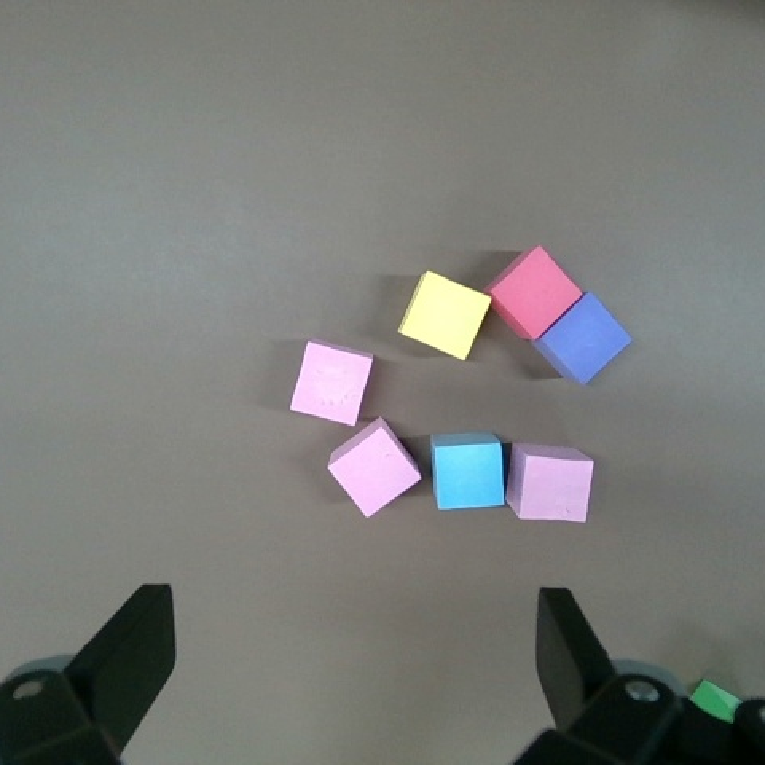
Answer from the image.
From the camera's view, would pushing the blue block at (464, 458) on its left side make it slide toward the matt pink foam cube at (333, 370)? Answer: no
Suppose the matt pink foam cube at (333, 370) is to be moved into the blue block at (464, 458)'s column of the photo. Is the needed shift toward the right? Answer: yes
